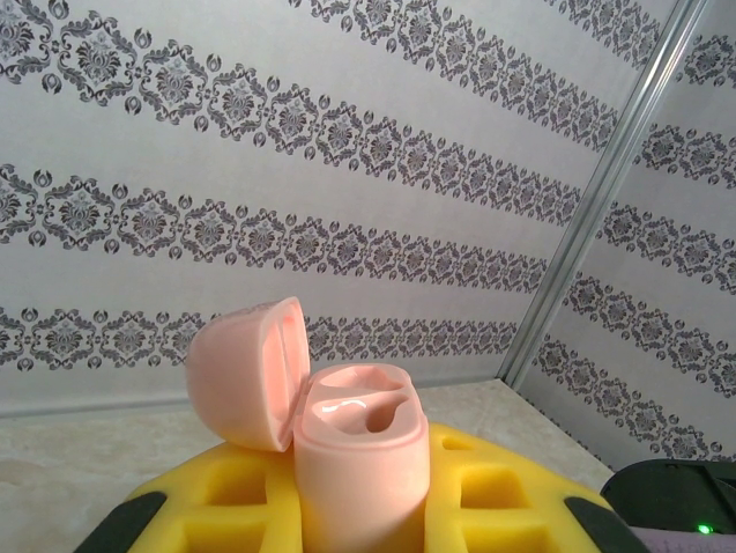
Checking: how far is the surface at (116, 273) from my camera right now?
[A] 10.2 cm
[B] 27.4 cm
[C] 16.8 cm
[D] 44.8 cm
D
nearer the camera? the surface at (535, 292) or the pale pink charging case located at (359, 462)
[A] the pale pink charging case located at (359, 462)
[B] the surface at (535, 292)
A
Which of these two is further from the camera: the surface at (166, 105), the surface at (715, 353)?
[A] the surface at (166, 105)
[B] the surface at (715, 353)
B
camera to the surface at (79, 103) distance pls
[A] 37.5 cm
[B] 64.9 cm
A
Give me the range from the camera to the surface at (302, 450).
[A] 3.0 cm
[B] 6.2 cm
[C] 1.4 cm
B
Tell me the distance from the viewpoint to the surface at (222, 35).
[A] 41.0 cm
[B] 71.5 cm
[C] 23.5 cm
A
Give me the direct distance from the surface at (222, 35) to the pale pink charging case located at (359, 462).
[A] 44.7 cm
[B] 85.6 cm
A
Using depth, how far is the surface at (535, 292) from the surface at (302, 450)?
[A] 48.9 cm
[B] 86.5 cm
B
